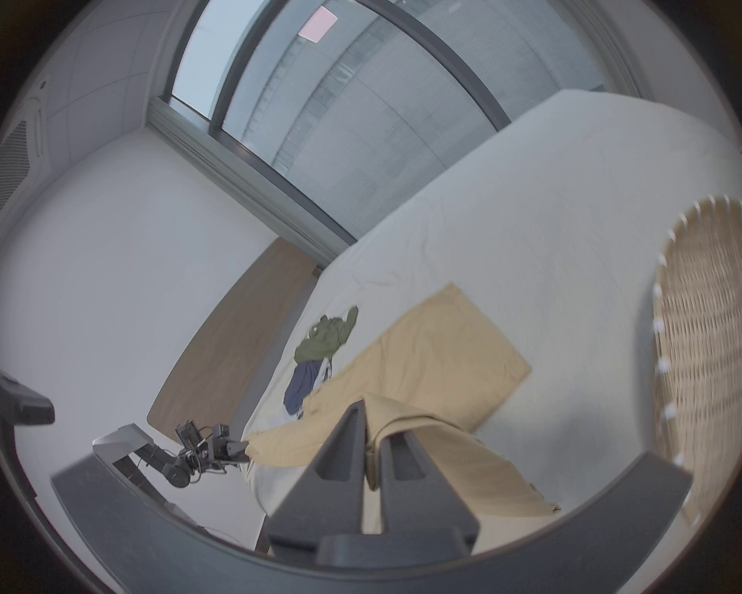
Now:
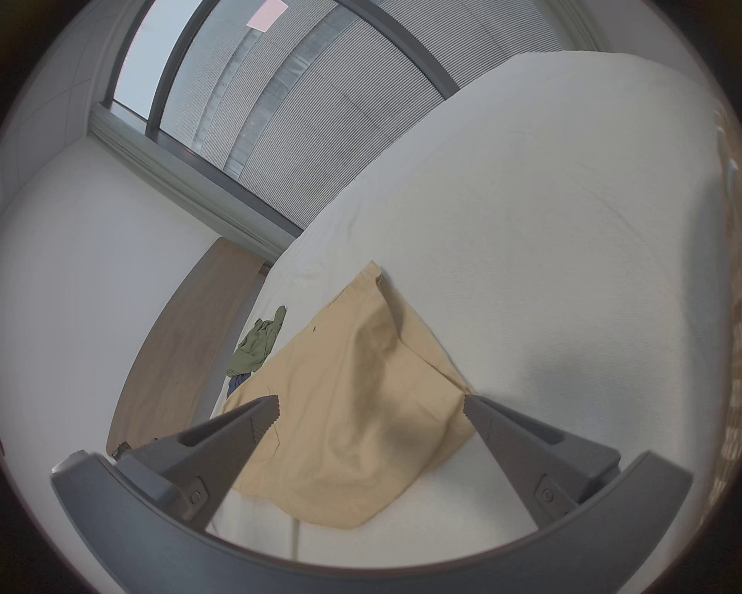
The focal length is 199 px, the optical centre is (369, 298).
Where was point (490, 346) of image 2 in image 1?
[532, 338]
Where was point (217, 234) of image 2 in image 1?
[275, 234]
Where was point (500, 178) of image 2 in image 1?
[545, 235]
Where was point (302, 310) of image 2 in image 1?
[381, 312]
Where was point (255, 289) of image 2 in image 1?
[308, 287]
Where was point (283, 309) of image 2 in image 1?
[356, 309]
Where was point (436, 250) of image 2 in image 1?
[501, 280]
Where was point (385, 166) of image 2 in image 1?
[446, 193]
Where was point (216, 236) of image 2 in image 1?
[275, 236]
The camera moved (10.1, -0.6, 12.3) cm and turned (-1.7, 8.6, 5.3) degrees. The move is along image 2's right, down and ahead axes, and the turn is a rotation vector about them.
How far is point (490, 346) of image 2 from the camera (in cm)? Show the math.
In image 1: (532, 338)
Lens distortion: too large to triangulate
Depth by eye ≈ 12.1 cm
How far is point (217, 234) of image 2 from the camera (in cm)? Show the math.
In image 1: (275, 234)
Lens distortion: too large to triangulate
Depth by eye ≈ 126.7 cm
